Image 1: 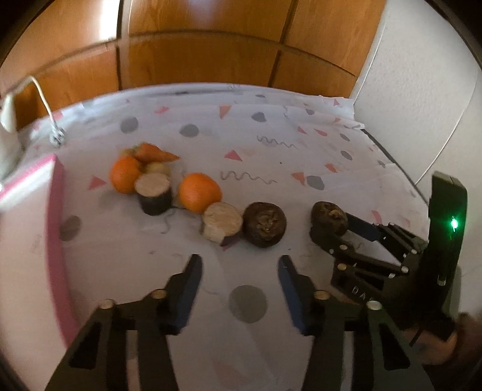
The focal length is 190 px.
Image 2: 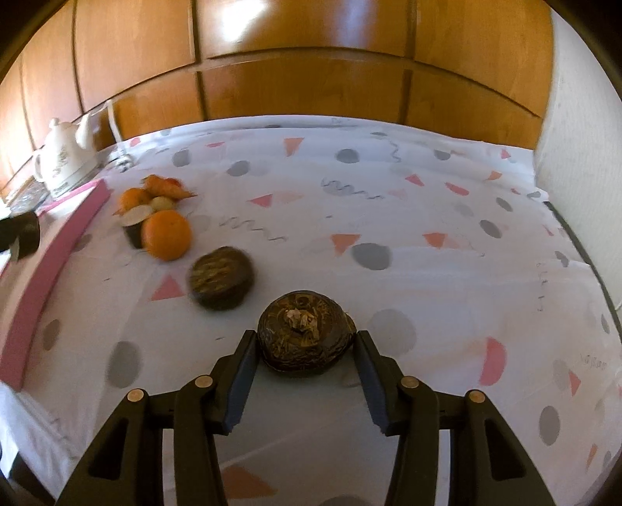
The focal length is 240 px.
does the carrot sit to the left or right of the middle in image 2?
Left
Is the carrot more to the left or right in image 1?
Left
